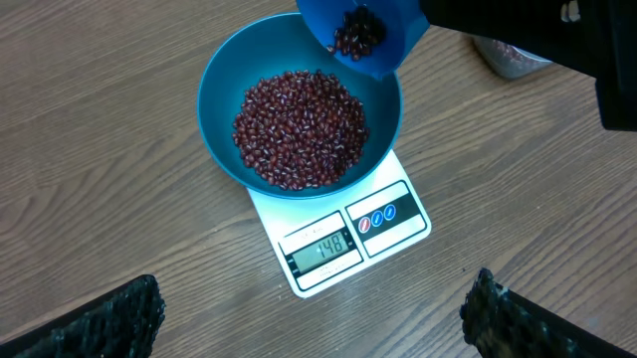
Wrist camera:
The distance separating the display seen at column 320, row 248 from the fingertips is 9 inches.
Measured left/right from the fingertips, the white square scale seen at column 399, row 215 sits 3 inches right.
Seen from the camera, the white square scale seen at column 399, row 215 lies at a depth of 13 inches.
